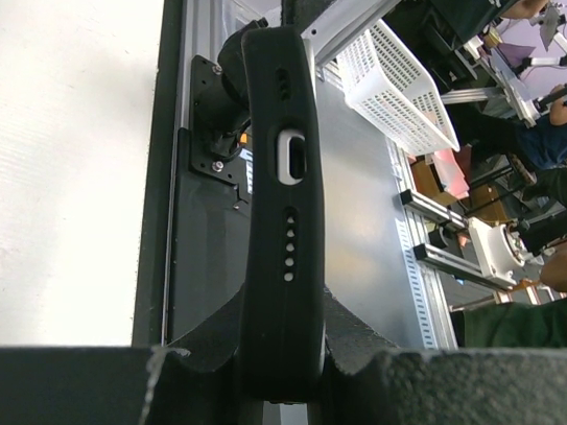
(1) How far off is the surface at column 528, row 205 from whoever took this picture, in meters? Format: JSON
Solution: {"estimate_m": 4.145}
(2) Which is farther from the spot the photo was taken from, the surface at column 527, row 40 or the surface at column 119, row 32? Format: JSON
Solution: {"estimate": "surface at column 527, row 40"}
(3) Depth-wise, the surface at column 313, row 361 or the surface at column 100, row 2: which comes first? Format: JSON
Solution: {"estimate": "surface at column 313, row 361"}
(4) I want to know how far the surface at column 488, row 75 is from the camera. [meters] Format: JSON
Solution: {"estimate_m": 2.896}
